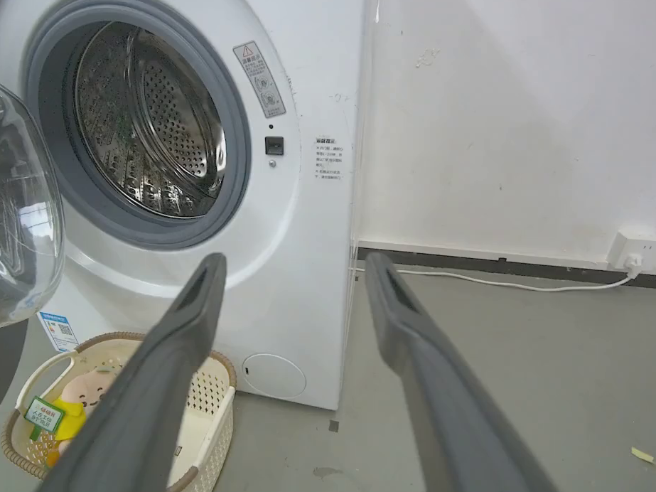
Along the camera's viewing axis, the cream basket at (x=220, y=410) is 44 cm out.
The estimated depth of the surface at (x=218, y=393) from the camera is 57 cm.
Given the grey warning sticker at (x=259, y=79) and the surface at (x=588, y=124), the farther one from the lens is the surface at (x=588, y=124).
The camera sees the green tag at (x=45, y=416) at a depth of 44 cm.
